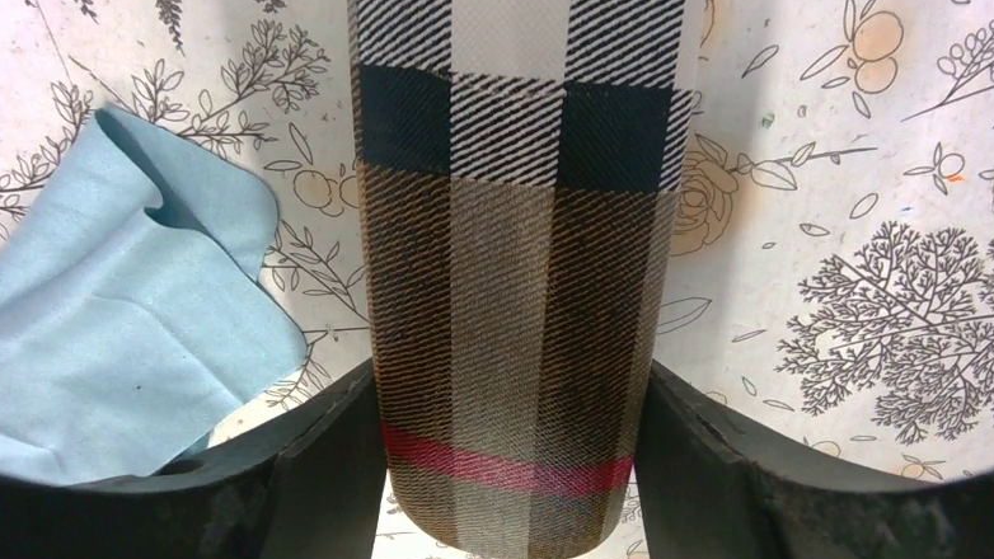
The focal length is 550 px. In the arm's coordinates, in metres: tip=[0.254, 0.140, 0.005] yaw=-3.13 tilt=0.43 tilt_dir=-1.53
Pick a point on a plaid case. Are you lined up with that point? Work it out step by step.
Plaid case: pixel (521, 83)
Going straight down, the gripper lands at: (510, 365)
Offset right in the image ≈ 0.004 m
Offset up in the image ≈ 0.074 m
Image right, in the arm's axes = (cos(yaw), sin(yaw)) = (cos(-3.13), sin(-3.13)) = (-1.000, -0.012)
Image up, in the arm's axes = (-sin(yaw), cos(yaw)) = (0.012, -1.000)
Move = offset right × image right + offset up × image up = 0.004 × (-1.000, -0.012) + 0.074 × (0.012, -1.000) = (-0.003, -0.074) m
New position = tip + move = (0.254, 0.140) + (-0.003, -0.074) = (0.251, 0.066) m
Distance to move = √((-0.003)² + (-0.074)²) = 0.074 m
Lined up (within 0.02 m)? 0.074 ≥ 0.02, so no
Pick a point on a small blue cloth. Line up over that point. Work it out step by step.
Small blue cloth: pixel (132, 337)
Going straight down, the gripper lands at: (510, 365)
Offset right in the image ≈ -0.104 m
Offset up in the image ≈ 0.008 m
Image right, in the arm's axes = (cos(yaw), sin(yaw)) = (cos(-3.13), sin(-3.13)) = (-1.000, -0.012)
Image up, in the arm's axes = (-sin(yaw), cos(yaw)) = (0.012, -1.000)
Move = offset right × image right + offset up × image up = -0.104 × (-1.000, -0.012) + 0.008 × (0.012, -1.000) = (0.104, -0.007) m
New position = tip + move = (0.254, 0.140) + (0.104, -0.007) = (0.358, 0.133) m
Distance to move = √(0.104² + (-0.007)²) = 0.104 m
Lined up already (within 0.02 m)? 0.104 ≥ 0.02, so no
